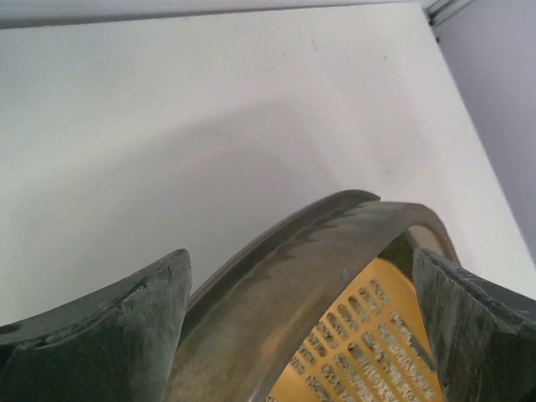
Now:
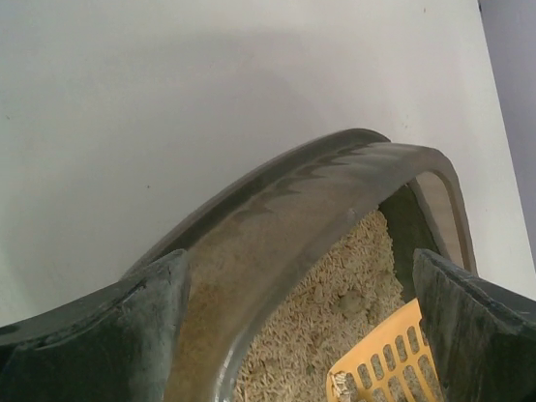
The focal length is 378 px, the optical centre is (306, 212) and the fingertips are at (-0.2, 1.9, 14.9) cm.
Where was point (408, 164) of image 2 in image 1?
[395, 221]
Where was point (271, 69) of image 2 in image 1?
[252, 147]
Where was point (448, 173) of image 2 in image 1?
[435, 224]
